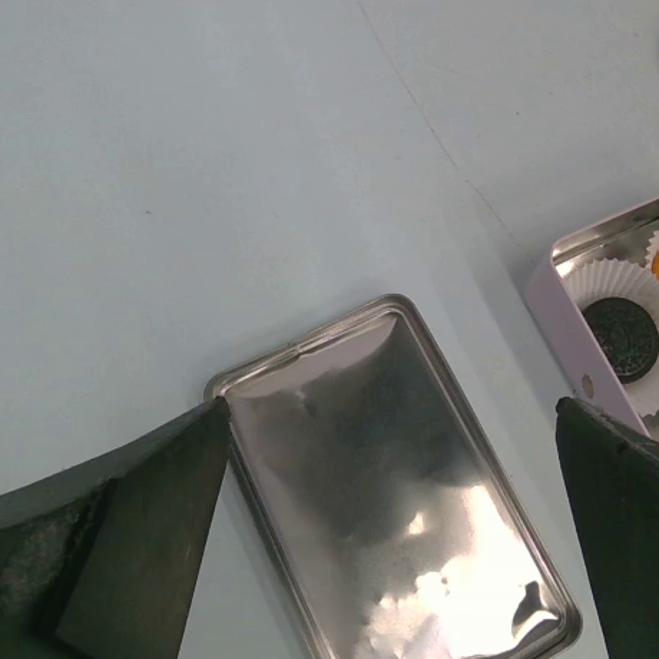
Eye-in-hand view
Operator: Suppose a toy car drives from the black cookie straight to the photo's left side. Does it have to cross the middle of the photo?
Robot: yes
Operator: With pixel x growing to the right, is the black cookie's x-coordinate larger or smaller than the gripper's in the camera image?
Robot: larger
